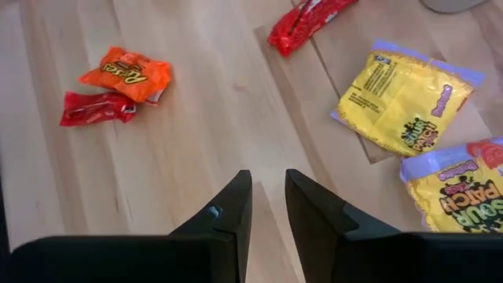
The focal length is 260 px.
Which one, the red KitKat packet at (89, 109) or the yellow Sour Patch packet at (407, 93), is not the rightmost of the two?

The red KitKat packet

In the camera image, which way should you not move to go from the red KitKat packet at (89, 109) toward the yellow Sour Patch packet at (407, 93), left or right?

Left

